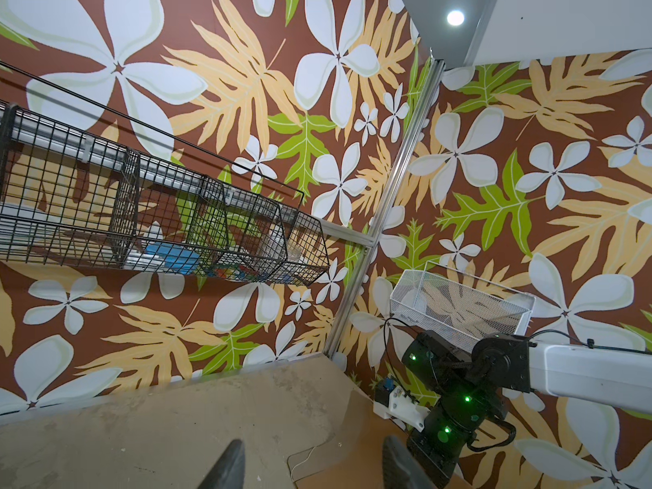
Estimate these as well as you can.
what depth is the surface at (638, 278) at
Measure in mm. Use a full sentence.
From the lens, the surface at (638, 278) is about 517 millimeters away.
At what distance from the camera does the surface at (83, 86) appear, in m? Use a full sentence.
The z-distance from the camera to the surface at (83, 86) is 0.334 meters.
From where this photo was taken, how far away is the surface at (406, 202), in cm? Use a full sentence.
The camera sees the surface at (406, 202) at a depth of 85.9 centimeters.
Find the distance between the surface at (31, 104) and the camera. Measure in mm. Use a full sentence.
Along the camera's viewing axis, the surface at (31, 104) is 310 millimeters out.
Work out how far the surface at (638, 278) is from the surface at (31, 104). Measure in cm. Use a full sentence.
From the surface at (638, 278) to the surface at (31, 104) it is 96.7 centimeters.
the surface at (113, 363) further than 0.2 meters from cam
yes
